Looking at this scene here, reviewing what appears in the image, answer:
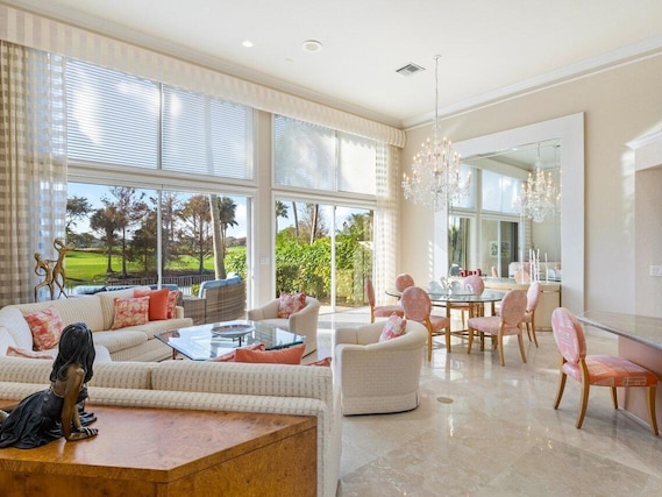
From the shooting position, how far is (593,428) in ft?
9.44

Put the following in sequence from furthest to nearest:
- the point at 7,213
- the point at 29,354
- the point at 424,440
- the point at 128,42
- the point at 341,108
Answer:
the point at 341,108
the point at 128,42
the point at 7,213
the point at 424,440
the point at 29,354

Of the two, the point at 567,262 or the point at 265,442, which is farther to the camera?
the point at 567,262

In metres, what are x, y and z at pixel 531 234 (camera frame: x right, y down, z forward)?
(3.38, -0.24, 6.46)

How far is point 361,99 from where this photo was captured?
704 centimetres

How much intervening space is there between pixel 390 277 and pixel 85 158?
18.7ft

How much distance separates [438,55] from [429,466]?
5083 mm

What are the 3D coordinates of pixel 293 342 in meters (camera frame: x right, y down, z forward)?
(-0.35, 0.88, 3.58)

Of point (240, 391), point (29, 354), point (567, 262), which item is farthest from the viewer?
point (567, 262)

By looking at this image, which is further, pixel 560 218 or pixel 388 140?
pixel 388 140

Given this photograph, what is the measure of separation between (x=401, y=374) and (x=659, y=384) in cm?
186

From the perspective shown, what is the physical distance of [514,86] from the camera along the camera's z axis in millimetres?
6337

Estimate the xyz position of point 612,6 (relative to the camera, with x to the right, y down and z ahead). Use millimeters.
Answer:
(3137, -2697, 4256)

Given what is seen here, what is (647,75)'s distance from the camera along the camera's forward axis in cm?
503

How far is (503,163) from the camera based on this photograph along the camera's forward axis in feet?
22.4

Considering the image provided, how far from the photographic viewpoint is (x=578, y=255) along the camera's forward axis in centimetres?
568

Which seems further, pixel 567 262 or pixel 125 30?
pixel 567 262

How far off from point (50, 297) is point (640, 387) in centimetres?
565

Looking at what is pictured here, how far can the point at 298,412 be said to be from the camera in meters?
1.57

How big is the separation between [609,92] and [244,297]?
613 centimetres

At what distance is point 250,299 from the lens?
617cm

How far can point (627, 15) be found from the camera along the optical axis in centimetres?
444

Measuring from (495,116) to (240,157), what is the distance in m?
4.48
